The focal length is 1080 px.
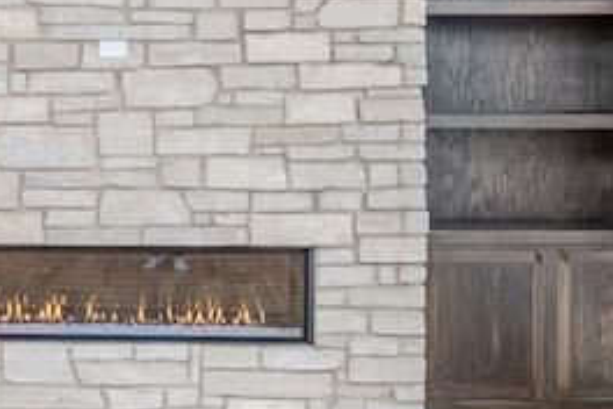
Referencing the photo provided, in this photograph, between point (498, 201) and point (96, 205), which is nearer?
point (96, 205)

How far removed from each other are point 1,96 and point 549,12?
90.5 inches

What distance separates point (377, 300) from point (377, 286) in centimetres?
5

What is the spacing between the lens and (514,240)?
15.3 ft

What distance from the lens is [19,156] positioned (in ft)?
13.7

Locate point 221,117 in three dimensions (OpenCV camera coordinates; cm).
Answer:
(-33, -34, 427)

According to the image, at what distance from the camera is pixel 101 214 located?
4230mm

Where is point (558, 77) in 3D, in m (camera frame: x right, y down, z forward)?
(1.13, -0.59, 5.14)

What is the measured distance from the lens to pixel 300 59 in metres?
4.29

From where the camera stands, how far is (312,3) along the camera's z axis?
14.0ft

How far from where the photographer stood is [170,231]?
427 cm

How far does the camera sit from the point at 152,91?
4212 millimetres

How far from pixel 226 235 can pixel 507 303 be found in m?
1.23

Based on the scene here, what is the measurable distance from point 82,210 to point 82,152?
9.1 inches

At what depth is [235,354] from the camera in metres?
4.35

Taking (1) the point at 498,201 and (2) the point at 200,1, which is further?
(1) the point at 498,201

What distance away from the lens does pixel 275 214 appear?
4.33 metres

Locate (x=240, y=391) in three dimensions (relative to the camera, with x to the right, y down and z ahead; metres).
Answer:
(-0.27, 0.73, 4.35)

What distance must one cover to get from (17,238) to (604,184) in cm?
268

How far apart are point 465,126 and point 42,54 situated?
1.80m
